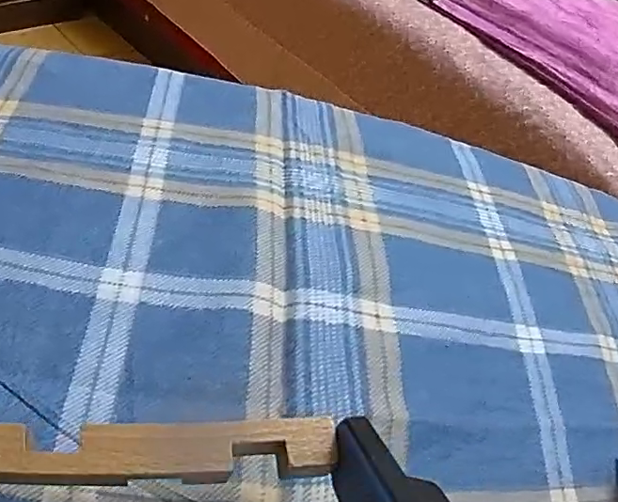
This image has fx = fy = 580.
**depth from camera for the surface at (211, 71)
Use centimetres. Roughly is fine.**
116

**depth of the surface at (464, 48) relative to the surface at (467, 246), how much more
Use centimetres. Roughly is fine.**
53

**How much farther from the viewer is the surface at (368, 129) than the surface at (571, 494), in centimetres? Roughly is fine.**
11

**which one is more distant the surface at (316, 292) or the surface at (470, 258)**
surface at (470, 258)

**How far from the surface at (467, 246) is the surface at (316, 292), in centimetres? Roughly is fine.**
8

